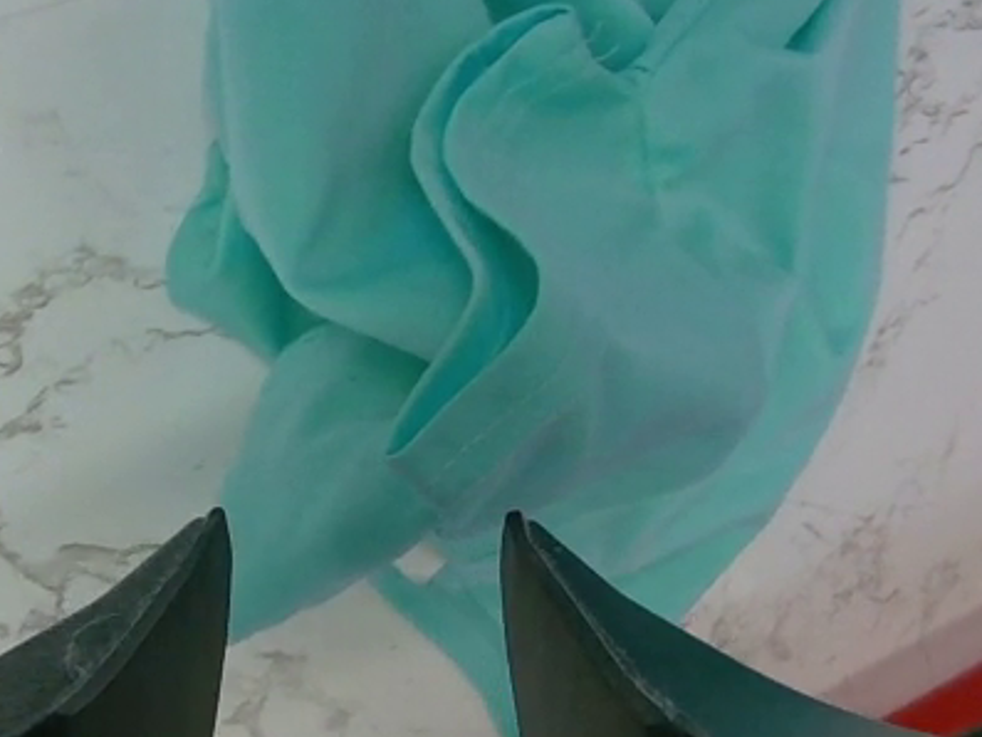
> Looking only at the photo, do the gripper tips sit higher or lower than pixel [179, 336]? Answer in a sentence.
In the photo, the gripper tips appear lower than pixel [179, 336].
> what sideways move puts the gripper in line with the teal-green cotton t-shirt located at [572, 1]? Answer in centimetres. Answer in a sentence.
That's 5.3 centimetres right.
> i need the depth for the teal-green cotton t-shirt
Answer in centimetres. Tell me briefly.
24.2 centimetres or so.
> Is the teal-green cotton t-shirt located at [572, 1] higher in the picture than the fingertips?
Yes.
